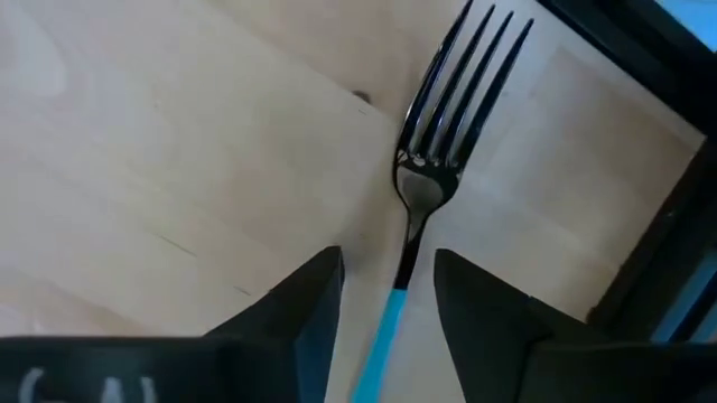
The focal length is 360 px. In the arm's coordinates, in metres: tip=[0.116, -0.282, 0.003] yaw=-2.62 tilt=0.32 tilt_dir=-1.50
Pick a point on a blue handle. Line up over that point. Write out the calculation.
Blue handle: pixel (382, 339)
Where the gripper would land: (387, 259)
Gap right in the image: about -0.001 m
Gap up in the image: about -0.028 m
Image right, in the arm's axes = (cos(yaw), sin(yaw)) = (cos(-2.62), sin(-2.62)) = (-0.867, -0.498)
Image up, in the arm's axes = (-sin(yaw), cos(yaw)) = (0.498, -0.867)
Move = gap right * image right + gap up * image up = -0.001 * (-0.867, -0.498) + (-0.028) * (0.498, -0.867) = (-0.013, 0.025) m
Goal = tip + move = (0.116, -0.282) + (-0.013, 0.025) = (0.103, -0.257) m
Length of the move = sqrt((-0.013)^2 + 0.025^2) = 0.028 m
Lined up already (within 0.02 m)? 0.028 >= 0.02, so no
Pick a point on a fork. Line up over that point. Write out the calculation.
Fork: pixel (431, 147)
Where the gripper would land: (387, 259)
Gap right in the image: about 0.013 m
Gap up in the image: about 0.037 m
Image right, in the arm's axes = (cos(yaw), sin(yaw)) = (cos(-2.62), sin(-2.62)) = (-0.867, -0.498)
Image up, in the arm's axes = (-sin(yaw), cos(yaw)) = (0.498, -0.867)
Move = gap right * image right + gap up * image up = 0.013 * (-0.867, -0.498) + 0.037 * (0.498, -0.867) = (0.007, -0.039) m
Goal = tip + move = (0.116, -0.282) + (0.007, -0.039) = (0.123, -0.321) m
Length of the move = sqrt(0.007^2 + (-0.039)^2) = 0.040 m
Lined up already (within 0.02 m)? 0.040 >= 0.02, so no
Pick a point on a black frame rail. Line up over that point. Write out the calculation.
Black frame rail: pixel (661, 225)
Where the gripper would land: (387, 259)
Gap right in the image: about 0.095 m
Gap up in the image: about 0.011 m
Image right, in the arm's axes = (cos(yaw), sin(yaw)) = (cos(-2.62), sin(-2.62)) = (-0.867, -0.498)
Image up, in the arm's axes = (-sin(yaw), cos(yaw)) = (0.498, -0.867)
Move = gap right * image right + gap up * image up = 0.095 * (-0.867, -0.498) + 0.011 * (0.498, -0.867) = (-0.077, -0.057) m
Goal = tip + move = (0.116, -0.282) + (-0.077, -0.057) = (0.039, -0.339) m
Length of the move = sqrt((-0.077)^2 + (-0.057)^2) = 0.096 m
Lined up already (within 0.02 m)? 0.096 >= 0.02, so no
